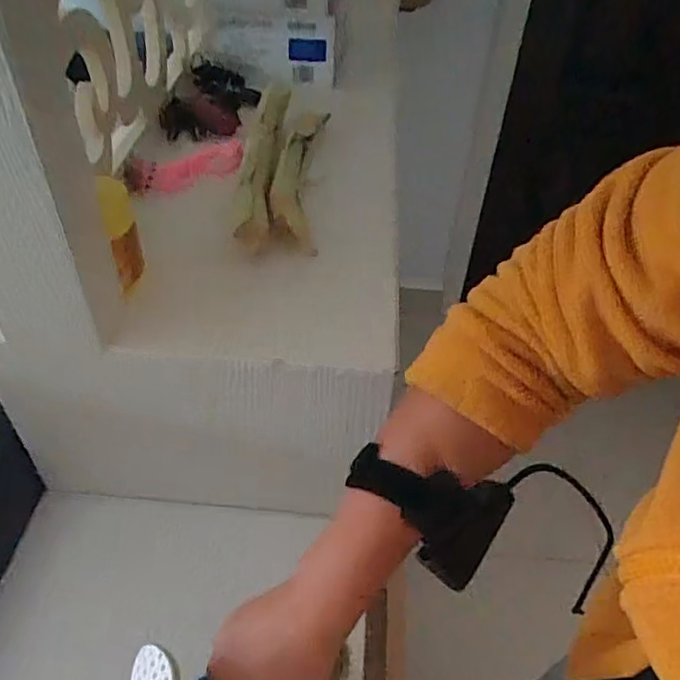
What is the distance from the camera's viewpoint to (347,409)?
496 millimetres

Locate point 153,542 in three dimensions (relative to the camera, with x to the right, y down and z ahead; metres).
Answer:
(-0.182, 0.197, 0.584)

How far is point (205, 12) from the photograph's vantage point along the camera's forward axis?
70.4 centimetres

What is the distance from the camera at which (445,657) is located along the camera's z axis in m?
1.179

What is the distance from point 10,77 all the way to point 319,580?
32.2 centimetres

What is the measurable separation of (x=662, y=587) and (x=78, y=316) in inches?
15.26

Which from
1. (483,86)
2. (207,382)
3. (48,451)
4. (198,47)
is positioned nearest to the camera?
(207,382)

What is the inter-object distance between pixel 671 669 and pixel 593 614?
0.241 metres

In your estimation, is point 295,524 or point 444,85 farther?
point 444,85

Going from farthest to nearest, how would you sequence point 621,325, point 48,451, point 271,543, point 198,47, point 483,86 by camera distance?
point 483,86, point 198,47, point 271,543, point 48,451, point 621,325

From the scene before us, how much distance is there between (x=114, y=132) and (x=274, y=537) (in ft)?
1.378

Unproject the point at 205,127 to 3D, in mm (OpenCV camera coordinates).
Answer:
(-152, -239, 685)

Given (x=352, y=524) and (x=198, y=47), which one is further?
(x=198, y=47)

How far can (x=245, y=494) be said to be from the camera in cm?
58.3

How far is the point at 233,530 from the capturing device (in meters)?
0.596

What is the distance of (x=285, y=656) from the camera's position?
0.334 metres

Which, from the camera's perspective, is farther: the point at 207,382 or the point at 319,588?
the point at 207,382

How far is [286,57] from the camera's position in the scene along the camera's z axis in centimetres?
73.6

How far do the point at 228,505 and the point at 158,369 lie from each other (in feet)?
0.643

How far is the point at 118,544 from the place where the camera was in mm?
574

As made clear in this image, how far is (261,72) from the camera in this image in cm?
75.4

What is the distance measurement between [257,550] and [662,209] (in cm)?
47.5

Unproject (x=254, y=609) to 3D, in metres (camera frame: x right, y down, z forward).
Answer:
(-0.051, 0.160, 0.357)
